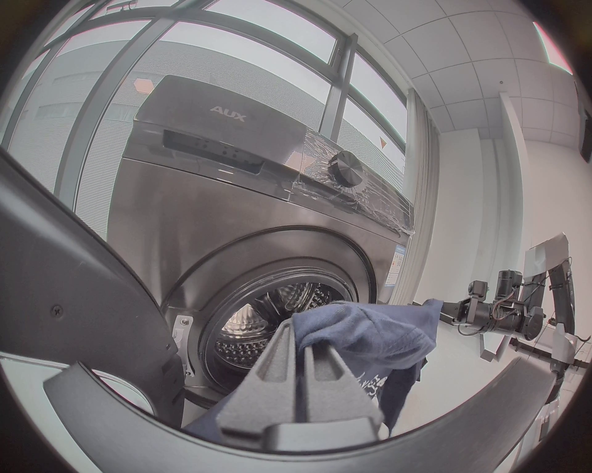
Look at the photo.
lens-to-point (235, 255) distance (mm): 195
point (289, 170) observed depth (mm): 192
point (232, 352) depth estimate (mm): 340
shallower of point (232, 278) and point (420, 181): point (232, 278)
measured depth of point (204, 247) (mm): 172
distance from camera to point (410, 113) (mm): 1369
